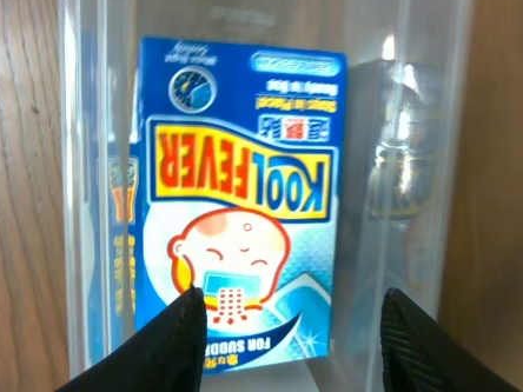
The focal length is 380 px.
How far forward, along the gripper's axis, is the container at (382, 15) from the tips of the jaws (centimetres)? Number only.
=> 18.6
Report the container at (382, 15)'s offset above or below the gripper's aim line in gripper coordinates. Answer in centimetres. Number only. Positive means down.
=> -6.5
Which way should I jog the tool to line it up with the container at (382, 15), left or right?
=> right
